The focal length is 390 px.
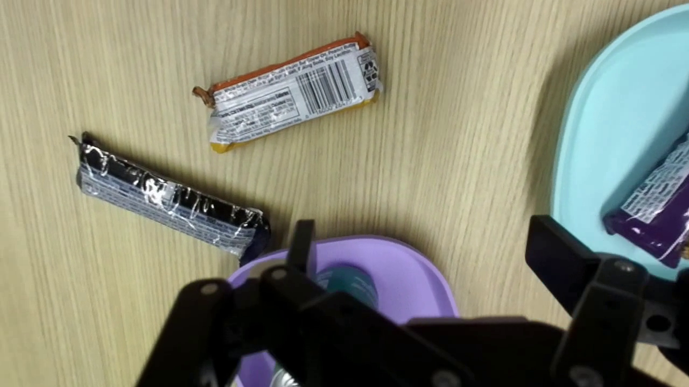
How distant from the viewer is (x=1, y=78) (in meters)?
0.288

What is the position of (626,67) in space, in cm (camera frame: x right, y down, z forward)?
(17.2, -7.5, 24.2)

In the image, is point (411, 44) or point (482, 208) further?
point (482, 208)

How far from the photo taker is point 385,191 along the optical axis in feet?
0.941

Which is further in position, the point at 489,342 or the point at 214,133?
the point at 214,133

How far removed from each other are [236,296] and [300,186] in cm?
18.4

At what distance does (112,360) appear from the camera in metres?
0.367

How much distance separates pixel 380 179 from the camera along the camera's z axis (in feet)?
0.932

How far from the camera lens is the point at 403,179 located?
0.926 feet

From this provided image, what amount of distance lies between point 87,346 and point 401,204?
1.053 ft

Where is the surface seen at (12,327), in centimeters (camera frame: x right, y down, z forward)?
(-31.3, 12.9, 36.6)

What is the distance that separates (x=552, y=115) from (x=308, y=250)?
20.6 cm

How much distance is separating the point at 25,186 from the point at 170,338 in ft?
1.047

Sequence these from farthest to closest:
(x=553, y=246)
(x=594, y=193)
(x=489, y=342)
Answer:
(x=594, y=193) > (x=553, y=246) > (x=489, y=342)

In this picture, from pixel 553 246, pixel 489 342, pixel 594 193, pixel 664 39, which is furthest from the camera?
pixel 594 193

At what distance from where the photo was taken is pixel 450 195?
0.283 m

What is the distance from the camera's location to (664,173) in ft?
0.785

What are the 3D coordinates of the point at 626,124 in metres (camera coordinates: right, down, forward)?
(0.180, -0.041, 0.253)

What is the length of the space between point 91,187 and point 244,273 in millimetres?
129

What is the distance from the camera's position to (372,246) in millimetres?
296

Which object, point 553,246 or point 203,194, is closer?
point 553,246

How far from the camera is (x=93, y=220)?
12.57 inches

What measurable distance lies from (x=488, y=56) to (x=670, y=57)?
10.7cm
